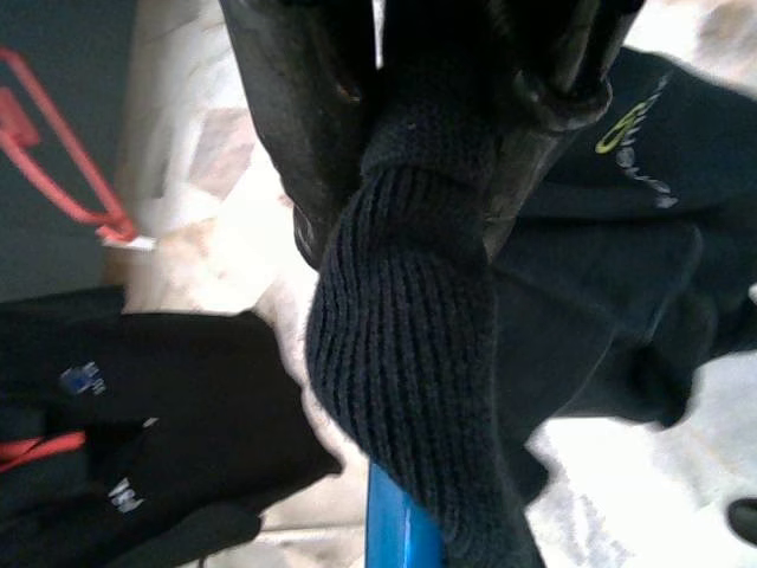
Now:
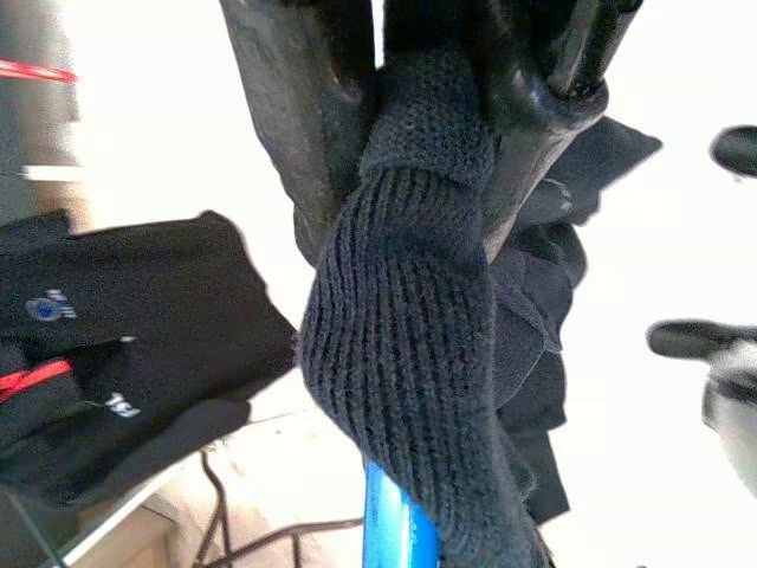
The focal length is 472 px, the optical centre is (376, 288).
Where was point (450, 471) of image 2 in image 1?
on the gripper
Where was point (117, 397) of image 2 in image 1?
[125, 484]
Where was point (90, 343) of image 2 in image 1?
[110, 423]
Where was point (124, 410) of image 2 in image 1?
[130, 499]
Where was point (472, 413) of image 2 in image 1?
on the gripper
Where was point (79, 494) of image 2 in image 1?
out of view
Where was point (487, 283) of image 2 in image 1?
on the gripper
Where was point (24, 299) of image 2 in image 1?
[59, 368]
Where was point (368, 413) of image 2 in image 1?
on the gripper
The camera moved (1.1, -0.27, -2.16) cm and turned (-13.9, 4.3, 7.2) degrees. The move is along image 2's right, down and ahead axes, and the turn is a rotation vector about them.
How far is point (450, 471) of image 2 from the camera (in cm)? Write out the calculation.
Same point in image 1: it moves with the camera, so can't triangulate
Depth by eye ≈ 5.7 cm
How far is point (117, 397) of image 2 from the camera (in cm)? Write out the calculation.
Same point in image 1: (125, 484)
Lens distortion: small
With the camera's turn undone = (125, 484) rotated by (13.9, -4.3, -7.2) degrees = (118, 395)
Parallax in y = 395 − 397 = -2 px, too small to triangulate
Depth by eye ≈ 63.7 cm
